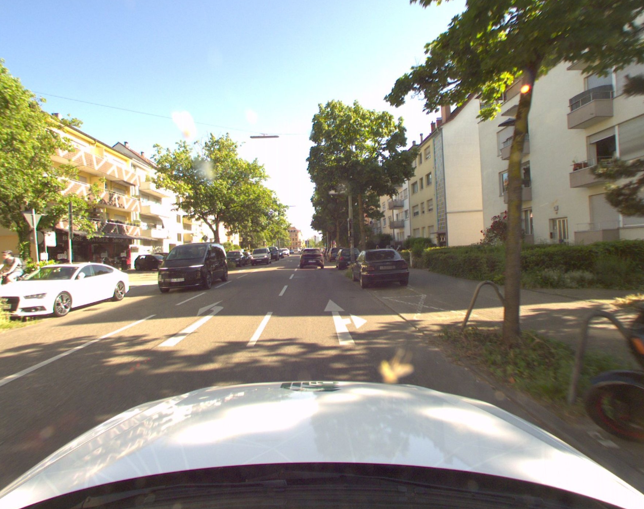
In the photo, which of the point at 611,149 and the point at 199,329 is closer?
the point at 199,329

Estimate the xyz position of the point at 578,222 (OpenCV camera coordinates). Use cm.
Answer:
(1286, -162, 1854)

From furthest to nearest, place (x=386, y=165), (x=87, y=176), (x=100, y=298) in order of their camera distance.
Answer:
(x=87, y=176) → (x=386, y=165) → (x=100, y=298)

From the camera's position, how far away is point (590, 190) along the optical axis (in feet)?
57.9

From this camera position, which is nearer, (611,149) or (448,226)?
(611,149)

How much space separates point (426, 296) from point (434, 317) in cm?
302

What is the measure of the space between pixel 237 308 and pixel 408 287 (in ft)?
20.3

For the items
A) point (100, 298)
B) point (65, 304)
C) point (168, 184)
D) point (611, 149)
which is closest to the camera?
point (65, 304)

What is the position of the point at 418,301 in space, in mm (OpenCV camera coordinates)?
(2524, 1225, 9593)

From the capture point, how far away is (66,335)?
6.73 m

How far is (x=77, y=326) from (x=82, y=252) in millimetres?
27019

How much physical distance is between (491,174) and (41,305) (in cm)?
2742

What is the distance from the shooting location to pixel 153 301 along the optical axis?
36.8ft

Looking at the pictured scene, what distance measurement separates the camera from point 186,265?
1397 cm

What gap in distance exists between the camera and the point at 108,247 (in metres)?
36.6

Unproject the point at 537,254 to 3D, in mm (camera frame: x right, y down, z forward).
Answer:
(6759, -5, 11541)

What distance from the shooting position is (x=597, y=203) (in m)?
17.4

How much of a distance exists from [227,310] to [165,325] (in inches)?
72.3

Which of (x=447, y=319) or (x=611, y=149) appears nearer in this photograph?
(x=447, y=319)

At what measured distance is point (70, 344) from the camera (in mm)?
6032

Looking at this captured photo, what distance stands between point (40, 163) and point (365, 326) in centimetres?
1908

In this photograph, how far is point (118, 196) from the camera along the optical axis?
32.4 metres

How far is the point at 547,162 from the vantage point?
20524 mm
